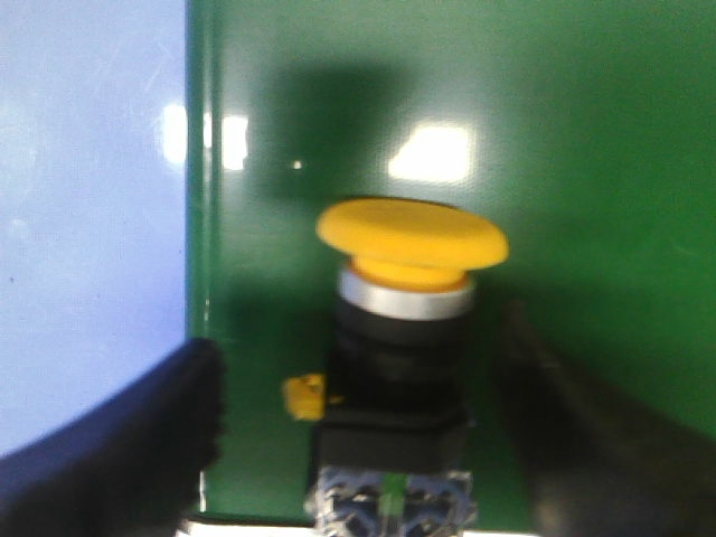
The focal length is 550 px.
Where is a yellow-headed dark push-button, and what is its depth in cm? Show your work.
Pixel: (406, 245)
Edges: (319, 235), (506, 256)
Apparent span = sqrt((506 - 319)^2 + (256 - 235)^2) = 188 px
Real span: about 4.4 cm
Depth = focal length * real span / apparent span = 550 * 4.4 / 188 = 12.9 cm
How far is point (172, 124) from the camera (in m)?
0.139
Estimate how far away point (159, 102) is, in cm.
13.9
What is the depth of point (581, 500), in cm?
8.6
